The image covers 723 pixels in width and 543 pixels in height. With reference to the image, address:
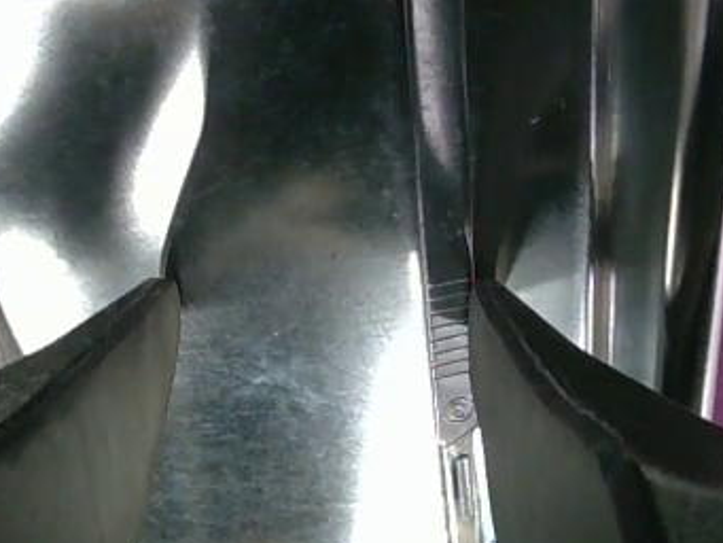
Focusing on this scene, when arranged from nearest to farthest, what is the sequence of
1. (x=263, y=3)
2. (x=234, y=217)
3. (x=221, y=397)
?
(x=263, y=3)
(x=234, y=217)
(x=221, y=397)

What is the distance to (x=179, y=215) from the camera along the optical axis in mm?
145

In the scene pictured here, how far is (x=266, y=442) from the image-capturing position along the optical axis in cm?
17.6

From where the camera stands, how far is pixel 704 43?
12.0cm

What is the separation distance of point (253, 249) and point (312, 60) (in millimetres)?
38

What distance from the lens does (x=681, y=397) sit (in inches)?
6.16

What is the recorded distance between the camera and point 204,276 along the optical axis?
15.3 centimetres

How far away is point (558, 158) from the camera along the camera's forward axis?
0.13m

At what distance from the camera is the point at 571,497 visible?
84 millimetres

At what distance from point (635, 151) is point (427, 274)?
1.62 inches

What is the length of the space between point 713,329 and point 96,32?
117 millimetres

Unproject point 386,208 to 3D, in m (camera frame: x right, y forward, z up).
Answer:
(0.004, 0.141, 0.011)

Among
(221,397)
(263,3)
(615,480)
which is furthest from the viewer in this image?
(221,397)

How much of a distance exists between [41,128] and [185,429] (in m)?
0.07

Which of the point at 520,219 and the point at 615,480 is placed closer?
the point at 615,480

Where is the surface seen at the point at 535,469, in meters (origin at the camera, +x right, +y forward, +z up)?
(0.021, 0.100, -0.023)

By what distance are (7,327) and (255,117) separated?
0.07m

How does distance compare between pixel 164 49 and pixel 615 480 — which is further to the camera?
pixel 164 49

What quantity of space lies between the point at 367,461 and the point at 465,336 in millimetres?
39

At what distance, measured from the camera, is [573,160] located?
0.438ft

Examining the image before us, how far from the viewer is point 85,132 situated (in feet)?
0.45

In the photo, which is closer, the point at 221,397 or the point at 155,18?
the point at 155,18

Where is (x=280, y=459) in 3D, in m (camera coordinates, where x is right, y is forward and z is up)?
(-0.017, 0.179, -0.039)
